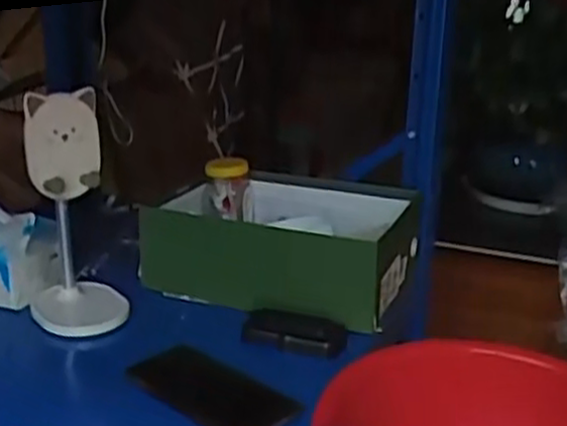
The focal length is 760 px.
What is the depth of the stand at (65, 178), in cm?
83.0
